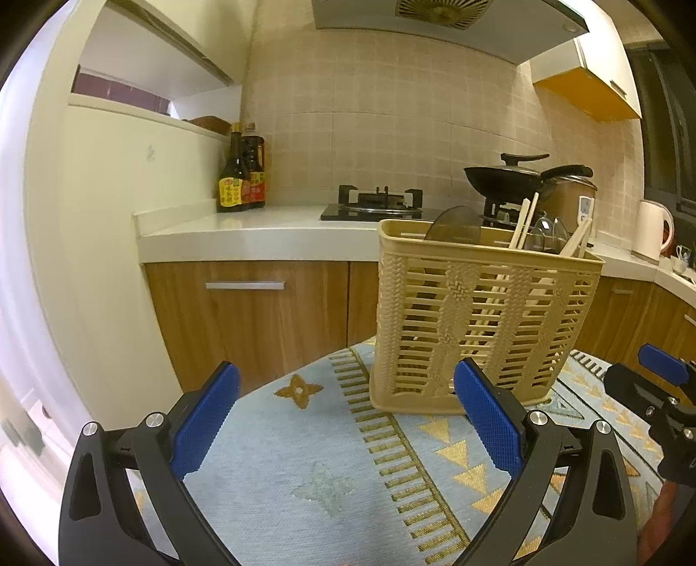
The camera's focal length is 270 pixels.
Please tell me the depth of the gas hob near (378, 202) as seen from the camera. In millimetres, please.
641 millimetres or so.
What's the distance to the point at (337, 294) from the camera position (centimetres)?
The camera is 44.0 centimetres from the point at (337, 294).
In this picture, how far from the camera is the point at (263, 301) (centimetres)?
Looks like 43.8 centimetres.
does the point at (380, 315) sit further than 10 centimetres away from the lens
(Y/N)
Y.
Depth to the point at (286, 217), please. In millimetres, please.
Estimated at 538 millimetres.
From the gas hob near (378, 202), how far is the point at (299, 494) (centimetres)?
~62.5 centimetres
